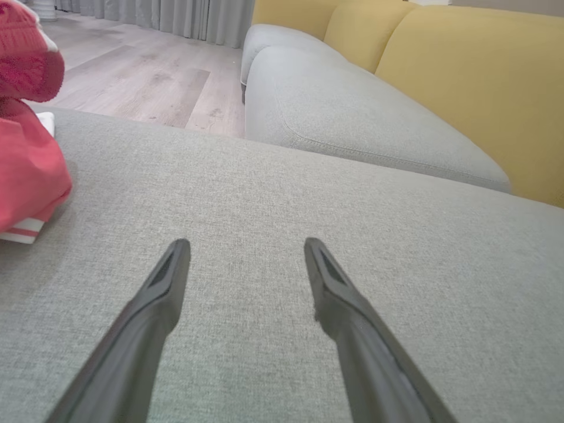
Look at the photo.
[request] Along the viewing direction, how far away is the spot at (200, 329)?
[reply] around 14.5 cm
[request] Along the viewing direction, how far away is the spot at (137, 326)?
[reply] around 6.5 cm
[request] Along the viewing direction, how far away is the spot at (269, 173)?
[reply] around 29.8 cm
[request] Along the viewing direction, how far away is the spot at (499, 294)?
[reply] around 23.4 cm
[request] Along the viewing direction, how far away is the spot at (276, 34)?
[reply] around 178.0 cm
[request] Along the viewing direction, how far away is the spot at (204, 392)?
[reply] around 12.4 cm
